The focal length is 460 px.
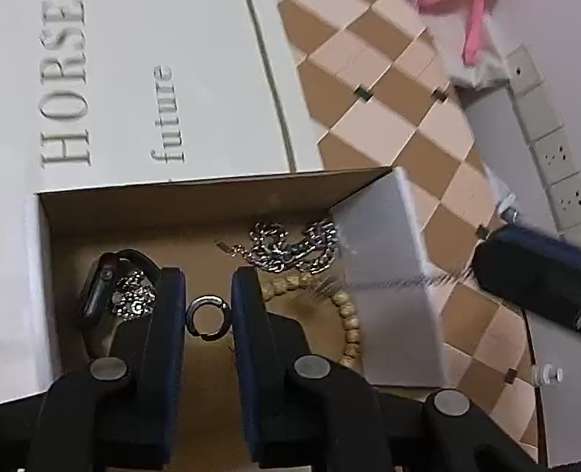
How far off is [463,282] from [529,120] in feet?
2.000

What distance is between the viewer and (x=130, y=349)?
91mm

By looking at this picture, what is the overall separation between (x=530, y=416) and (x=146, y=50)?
41.5 centimetres

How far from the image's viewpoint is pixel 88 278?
20.0 cm

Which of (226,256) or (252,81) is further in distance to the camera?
(252,81)

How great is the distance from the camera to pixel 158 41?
26.7 cm

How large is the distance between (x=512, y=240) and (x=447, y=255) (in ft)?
0.694

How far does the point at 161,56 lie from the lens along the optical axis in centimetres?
26.5

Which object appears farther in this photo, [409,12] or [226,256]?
[409,12]

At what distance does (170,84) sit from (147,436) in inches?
9.31

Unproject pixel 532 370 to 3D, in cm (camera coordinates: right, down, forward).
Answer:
(21.0, 12.1, 34.0)

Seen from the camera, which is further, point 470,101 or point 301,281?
point 470,101

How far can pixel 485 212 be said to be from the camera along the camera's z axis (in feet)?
1.162

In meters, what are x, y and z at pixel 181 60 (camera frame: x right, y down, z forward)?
(-0.068, -0.113, 0.271)

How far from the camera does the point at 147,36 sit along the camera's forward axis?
0.866 ft

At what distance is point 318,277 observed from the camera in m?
0.272

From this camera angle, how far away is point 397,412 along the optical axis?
8.1 cm
